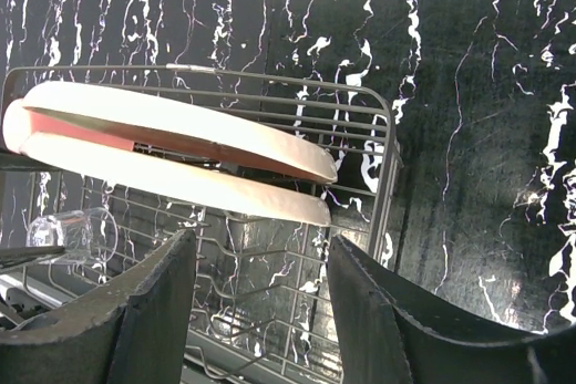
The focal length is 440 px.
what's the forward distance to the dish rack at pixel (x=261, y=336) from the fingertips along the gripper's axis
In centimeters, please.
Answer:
7 centimeters
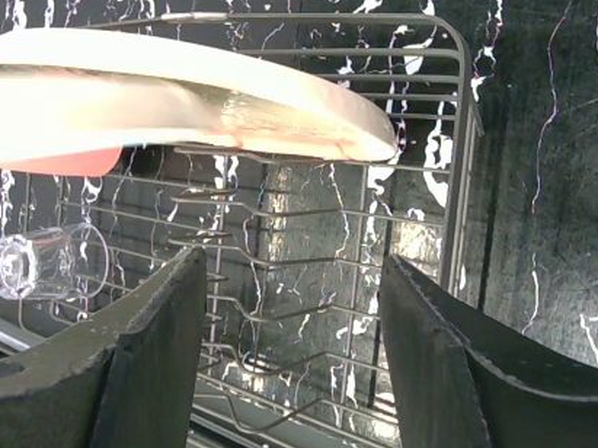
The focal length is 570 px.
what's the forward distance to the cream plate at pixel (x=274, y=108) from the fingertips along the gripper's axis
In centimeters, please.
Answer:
8 centimeters
